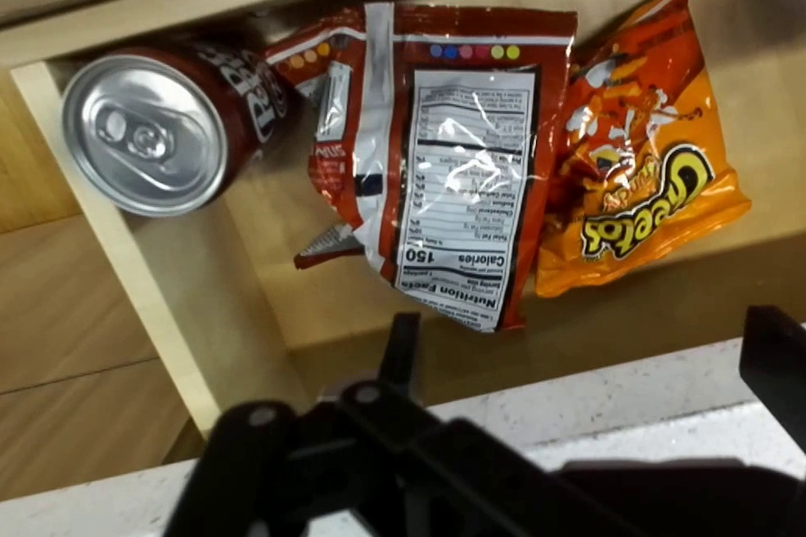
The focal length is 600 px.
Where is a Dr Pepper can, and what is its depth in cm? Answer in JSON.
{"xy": [173, 109], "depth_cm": 19.8}
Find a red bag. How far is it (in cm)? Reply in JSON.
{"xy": [434, 82], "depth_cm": 23.7}
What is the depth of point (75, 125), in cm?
20.0
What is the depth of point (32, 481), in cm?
29.6
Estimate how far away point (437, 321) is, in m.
0.35
